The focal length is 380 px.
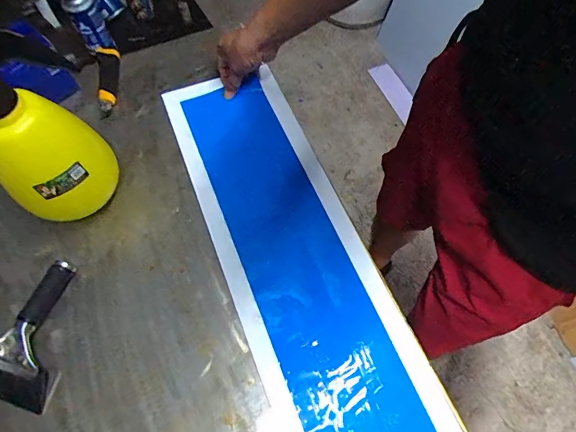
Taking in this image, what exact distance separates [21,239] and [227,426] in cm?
39.9

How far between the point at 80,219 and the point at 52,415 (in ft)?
0.836

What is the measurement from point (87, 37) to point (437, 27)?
4.964ft

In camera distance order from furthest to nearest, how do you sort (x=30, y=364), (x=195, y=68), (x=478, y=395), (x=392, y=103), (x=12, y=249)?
1. (x=392, y=103)
2. (x=478, y=395)
3. (x=195, y=68)
4. (x=12, y=249)
5. (x=30, y=364)

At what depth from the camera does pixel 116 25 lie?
0.999 metres

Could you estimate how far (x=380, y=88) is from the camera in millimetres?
1712

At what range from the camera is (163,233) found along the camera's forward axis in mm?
558

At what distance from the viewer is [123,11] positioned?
1.010 metres

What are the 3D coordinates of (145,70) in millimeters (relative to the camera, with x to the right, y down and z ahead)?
(-263, -268, 698)

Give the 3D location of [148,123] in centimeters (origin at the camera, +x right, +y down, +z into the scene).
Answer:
(-23.5, -15.6, 63.6)

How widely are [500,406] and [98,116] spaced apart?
1.318 metres

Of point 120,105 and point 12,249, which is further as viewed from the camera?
point 120,105

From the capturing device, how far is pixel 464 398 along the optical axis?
3.759ft

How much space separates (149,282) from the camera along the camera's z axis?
1.732 ft

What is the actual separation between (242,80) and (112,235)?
1.088 feet

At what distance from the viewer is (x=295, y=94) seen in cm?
170.6

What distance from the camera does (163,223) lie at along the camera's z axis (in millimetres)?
565

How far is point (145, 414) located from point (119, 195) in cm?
30.1

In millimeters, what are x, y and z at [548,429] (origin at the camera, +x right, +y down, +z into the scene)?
(761, 624, 1104)

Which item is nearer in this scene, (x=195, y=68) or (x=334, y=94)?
(x=195, y=68)

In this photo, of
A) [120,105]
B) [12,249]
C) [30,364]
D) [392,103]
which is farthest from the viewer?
[392,103]

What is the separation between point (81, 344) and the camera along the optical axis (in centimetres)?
49.2

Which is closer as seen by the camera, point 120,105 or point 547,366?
point 120,105
